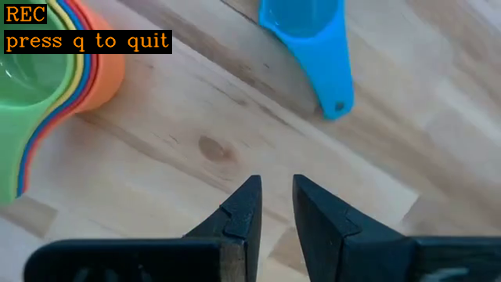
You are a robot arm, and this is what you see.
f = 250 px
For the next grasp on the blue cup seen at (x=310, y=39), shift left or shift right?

right

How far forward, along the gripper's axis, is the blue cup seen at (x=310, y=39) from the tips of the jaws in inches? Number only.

4.3

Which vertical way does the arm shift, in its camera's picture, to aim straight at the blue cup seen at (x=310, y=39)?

up

